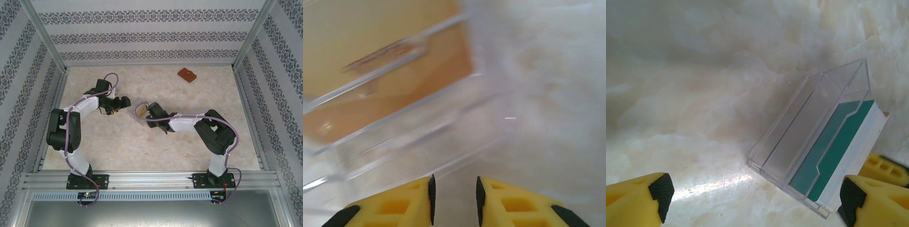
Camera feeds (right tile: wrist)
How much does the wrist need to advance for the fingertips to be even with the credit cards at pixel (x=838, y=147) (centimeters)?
4.2
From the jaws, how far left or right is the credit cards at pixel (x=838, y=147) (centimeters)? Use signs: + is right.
6.0
